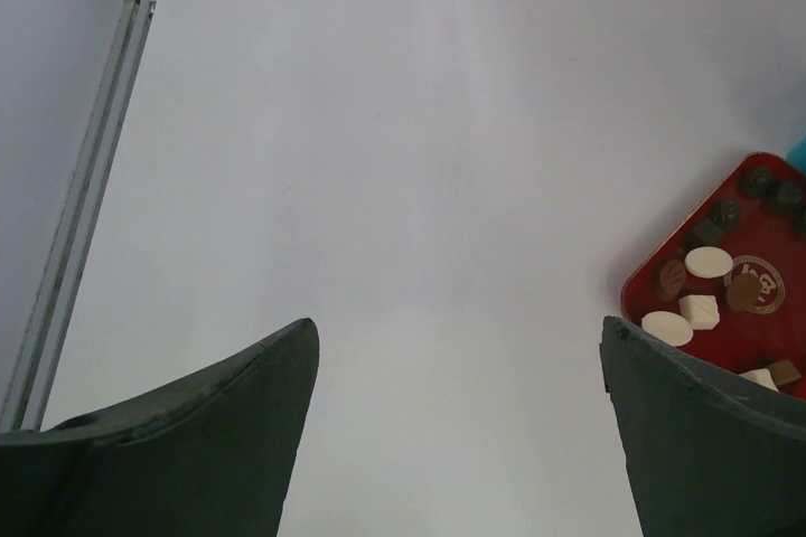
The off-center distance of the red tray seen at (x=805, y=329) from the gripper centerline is 29.4 cm to the right.
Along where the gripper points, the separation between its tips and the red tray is 13.8 cm.
